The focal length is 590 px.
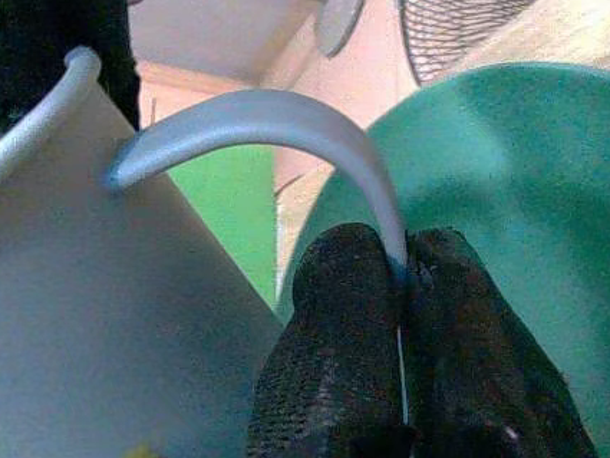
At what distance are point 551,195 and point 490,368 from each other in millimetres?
89

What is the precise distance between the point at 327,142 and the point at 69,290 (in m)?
0.038

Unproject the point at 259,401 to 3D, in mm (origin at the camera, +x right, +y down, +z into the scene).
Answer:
(-5, 19, 64)

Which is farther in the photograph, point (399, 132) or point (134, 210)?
point (399, 132)

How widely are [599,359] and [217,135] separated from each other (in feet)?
0.317

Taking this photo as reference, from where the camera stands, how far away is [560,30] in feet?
0.464

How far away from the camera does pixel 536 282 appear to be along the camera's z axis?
0.461 feet

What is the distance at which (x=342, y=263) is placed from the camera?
0.254 ft

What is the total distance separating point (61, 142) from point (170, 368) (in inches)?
1.43

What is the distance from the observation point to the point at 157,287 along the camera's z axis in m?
0.086

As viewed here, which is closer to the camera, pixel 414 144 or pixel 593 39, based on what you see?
pixel 593 39

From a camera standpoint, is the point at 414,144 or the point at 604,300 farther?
the point at 414,144

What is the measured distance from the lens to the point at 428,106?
18.1cm

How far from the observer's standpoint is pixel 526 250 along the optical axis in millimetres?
144

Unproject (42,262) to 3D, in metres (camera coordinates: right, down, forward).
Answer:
(-0.032, 0.004, 0.073)

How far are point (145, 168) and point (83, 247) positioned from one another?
0.50 inches

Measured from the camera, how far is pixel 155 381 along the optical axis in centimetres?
8.7

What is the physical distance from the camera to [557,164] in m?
0.136

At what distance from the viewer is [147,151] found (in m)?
0.078

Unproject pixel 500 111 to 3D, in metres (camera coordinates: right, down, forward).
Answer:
(0.053, -0.032, 0.153)

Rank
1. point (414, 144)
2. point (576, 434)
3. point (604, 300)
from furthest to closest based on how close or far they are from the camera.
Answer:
point (414, 144) > point (604, 300) > point (576, 434)

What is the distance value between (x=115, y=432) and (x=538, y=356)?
59 mm

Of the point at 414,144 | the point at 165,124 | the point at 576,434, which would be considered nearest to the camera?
the point at 576,434
